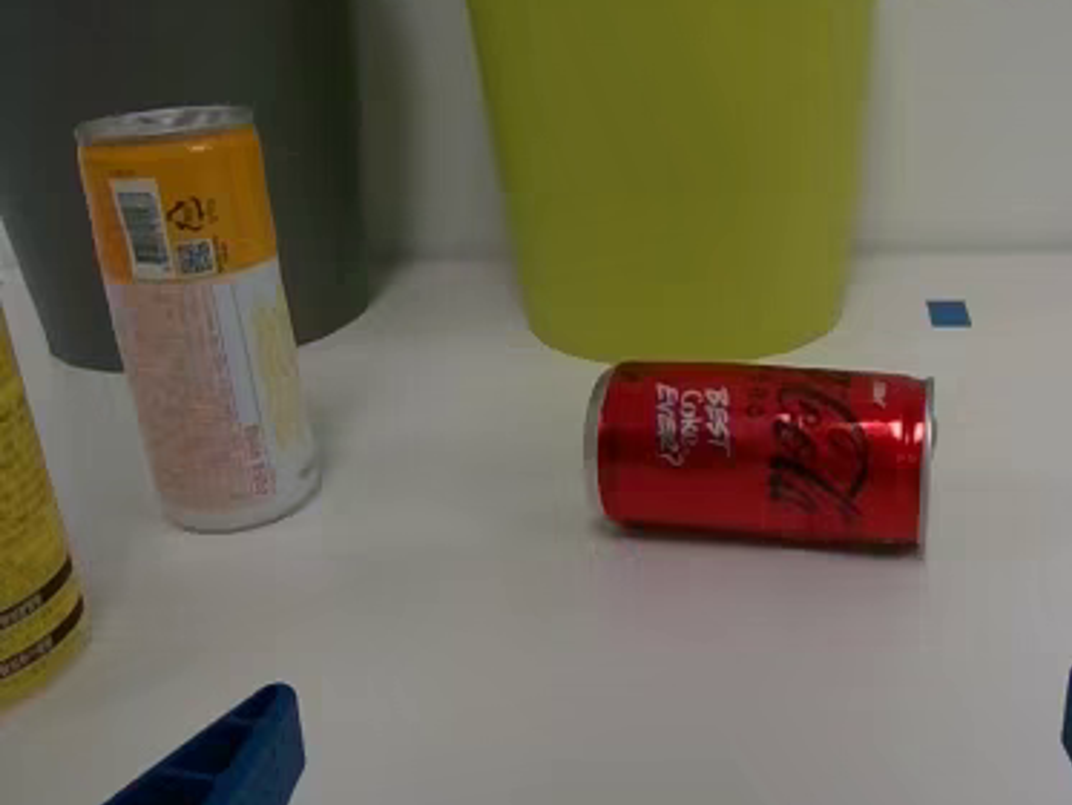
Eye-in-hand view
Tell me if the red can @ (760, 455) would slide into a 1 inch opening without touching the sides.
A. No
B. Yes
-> A. No
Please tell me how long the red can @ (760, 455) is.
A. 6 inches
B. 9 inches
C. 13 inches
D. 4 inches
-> D. 4 inches
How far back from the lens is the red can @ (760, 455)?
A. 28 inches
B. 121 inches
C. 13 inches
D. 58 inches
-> C. 13 inches
